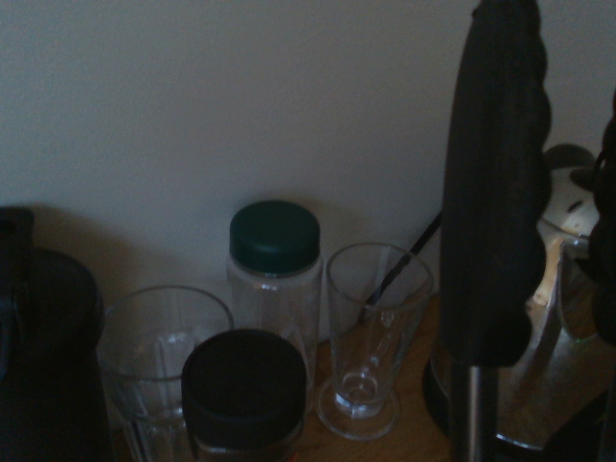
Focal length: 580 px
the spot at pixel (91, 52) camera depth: 31.2cm.
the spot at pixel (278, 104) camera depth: 39.1cm.
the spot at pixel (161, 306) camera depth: 40.9cm.
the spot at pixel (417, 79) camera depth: 44.4cm.
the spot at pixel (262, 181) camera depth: 42.1cm.
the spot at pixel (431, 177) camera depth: 51.8cm.
